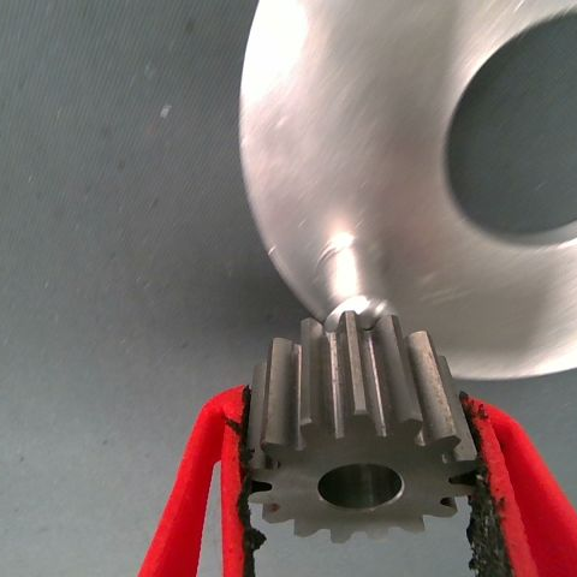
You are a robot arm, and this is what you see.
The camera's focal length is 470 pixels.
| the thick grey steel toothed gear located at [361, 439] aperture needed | 3.8 cm |
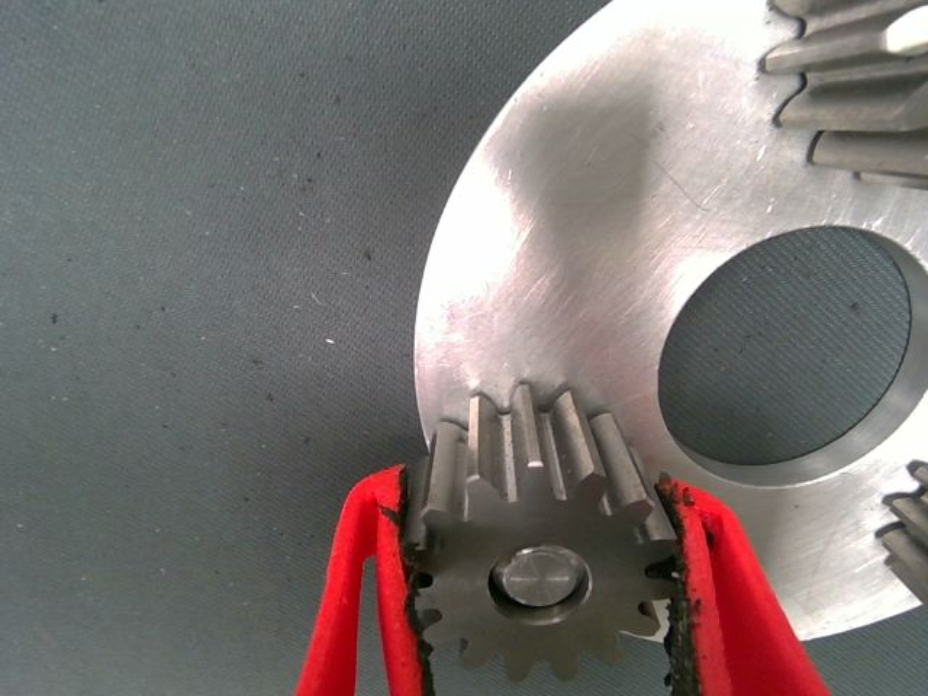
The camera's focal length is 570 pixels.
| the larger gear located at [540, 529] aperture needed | 3.8 cm |
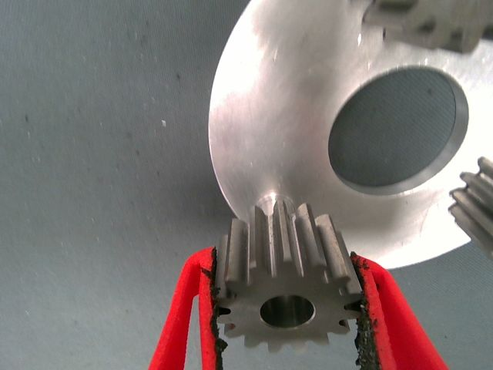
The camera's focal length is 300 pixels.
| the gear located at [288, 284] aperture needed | 3.6 cm |
